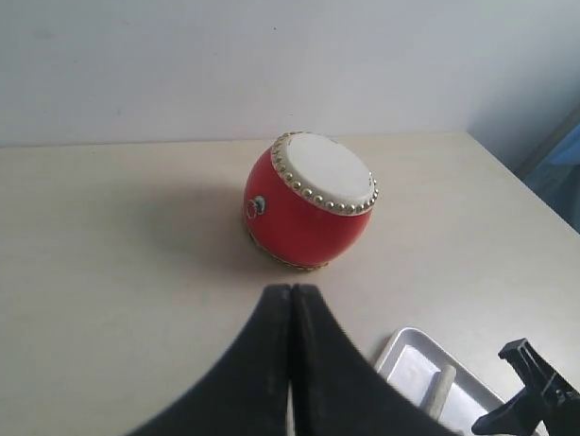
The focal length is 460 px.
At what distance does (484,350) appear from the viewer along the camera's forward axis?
549 millimetres

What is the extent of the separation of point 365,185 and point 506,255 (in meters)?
0.37

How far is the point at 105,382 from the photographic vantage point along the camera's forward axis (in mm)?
349

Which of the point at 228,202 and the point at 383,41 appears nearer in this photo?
the point at 228,202

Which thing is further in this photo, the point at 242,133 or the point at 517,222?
the point at 517,222

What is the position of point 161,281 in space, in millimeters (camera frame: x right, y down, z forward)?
(-118, 58, 429)

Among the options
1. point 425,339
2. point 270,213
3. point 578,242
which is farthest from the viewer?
point 578,242

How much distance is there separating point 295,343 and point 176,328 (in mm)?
329

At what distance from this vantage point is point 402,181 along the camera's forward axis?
0.76 meters

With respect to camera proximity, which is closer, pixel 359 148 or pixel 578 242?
pixel 359 148

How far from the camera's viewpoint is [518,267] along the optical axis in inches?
28.08

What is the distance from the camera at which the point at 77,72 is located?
1.453 feet

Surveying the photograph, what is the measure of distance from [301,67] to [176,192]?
233mm

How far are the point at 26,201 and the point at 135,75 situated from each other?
0.533 ft

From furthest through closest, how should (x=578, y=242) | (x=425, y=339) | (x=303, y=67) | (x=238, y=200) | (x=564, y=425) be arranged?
(x=578, y=242) → (x=303, y=67) → (x=238, y=200) → (x=425, y=339) → (x=564, y=425)

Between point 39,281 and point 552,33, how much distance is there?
96.2cm

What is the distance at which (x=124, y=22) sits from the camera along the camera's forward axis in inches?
16.82

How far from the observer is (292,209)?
44.9 cm

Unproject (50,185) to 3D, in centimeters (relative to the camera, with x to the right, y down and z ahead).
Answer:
(-23.1, -3.1, 45.3)

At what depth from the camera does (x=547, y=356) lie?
1.939 feet

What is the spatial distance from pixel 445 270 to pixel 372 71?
11.97 inches

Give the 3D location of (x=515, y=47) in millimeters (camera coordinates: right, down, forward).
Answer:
(418, -316, 855)

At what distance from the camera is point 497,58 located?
2.788 ft
